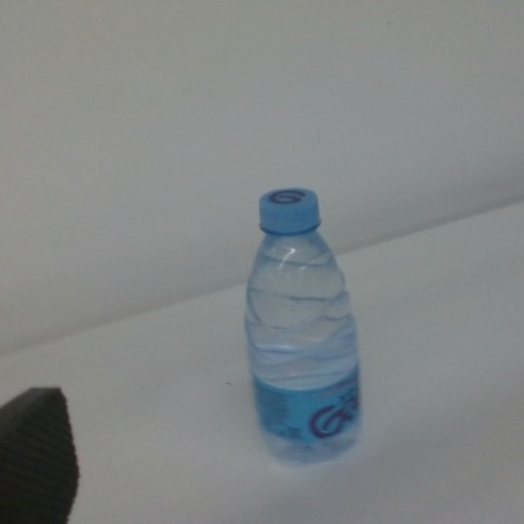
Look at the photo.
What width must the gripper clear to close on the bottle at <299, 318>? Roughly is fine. 2 inches
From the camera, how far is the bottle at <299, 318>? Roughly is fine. 14 inches
